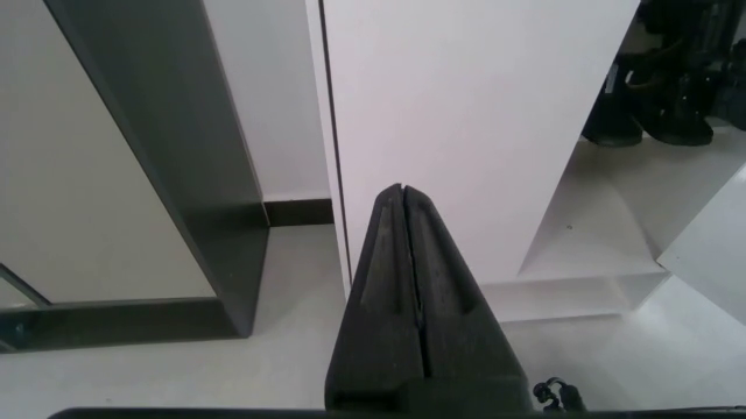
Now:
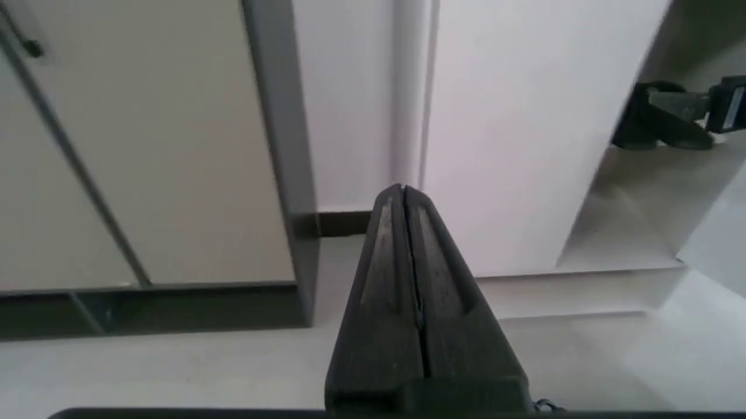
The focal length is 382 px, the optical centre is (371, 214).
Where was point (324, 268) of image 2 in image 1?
[270, 265]
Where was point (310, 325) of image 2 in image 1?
[248, 334]
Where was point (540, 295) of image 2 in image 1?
[505, 297]
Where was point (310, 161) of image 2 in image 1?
[243, 147]
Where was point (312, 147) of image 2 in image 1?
[245, 131]
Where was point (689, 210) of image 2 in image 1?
[677, 209]
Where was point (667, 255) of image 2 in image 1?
[648, 258]
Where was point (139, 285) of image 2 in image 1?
[36, 306]
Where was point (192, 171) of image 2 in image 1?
[51, 188]
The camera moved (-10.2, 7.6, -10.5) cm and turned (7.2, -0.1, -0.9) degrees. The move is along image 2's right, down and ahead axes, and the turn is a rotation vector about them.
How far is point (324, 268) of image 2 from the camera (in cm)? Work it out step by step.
Match in image 1: (270, 265)
Lens distortion: small
Corrected for the turn = (270, 265) rotated by (-7.2, 0.1, 0.9) degrees = (267, 313)
Disparity in x = 267 - 324 = -57 px
Pixels from centre = 267 - 371 = -104 px
Depth = (focal length * move right - pixels from centre * move ahead) / disparity = (382 * (-10.2) - (-104) * (-10.5)) / (-57) = (-3896.4 - 1092) / (-57) = -4988.4 / (-57) = 87.5 cm
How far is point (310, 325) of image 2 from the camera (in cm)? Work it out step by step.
Match in image 1: (248, 334)
Lens distortion: small
Corrected for the turn = (248, 334) rotated by (-7.2, 0.1, 0.9) degrees = (240, 387)
Disparity in x = 240 - 310 = -70 px
Pixels from centre = 240 - 371 = -131 px
Depth = (focal length * move right - pixels from centre * move ahead) / disparity = (382 * (-10.2) - (-131) * (-10.5)) / (-70) = (-3896.4 - 1375.5) / (-70) = -5271.9 / (-70) = 75.3 cm
